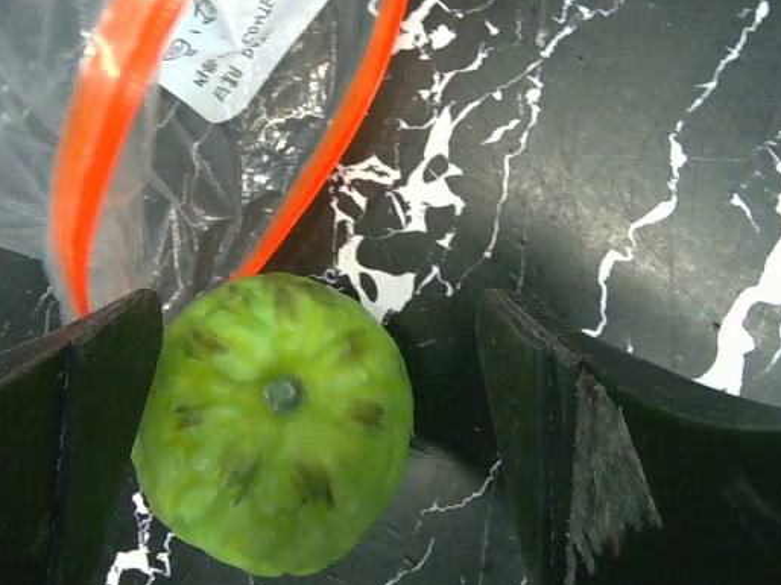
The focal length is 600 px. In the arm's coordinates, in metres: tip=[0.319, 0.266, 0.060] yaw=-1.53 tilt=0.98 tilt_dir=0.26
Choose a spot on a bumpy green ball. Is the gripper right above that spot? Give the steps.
Bumpy green ball: pixel (275, 433)
Where the gripper would land: (319, 300)
Offset right in the picture: about -0.004 m
Offset up in the picture: about -0.029 m
Picture right, in the arm's axes = (cos(yaw), sin(yaw)) = (cos(-1.53), sin(-1.53)) = (0.041, -0.999)
Picture up, in the arm's axes = (-sin(yaw), cos(yaw)) = (0.999, 0.041)
Move = offset right * picture right + offset up * picture up = -0.004 * (0.041, -0.999) + (-0.029) * (0.999, 0.041) = (-0.029, 0.003) m
New position = tip + move = (0.319, 0.266) + (-0.029, 0.003) = (0.290, 0.269) m
Distance to move = sqrt((-0.029)^2 + 0.003^2) = 0.029 m
Lined up (within 0.02 m)? 0.029 >= 0.02, so no
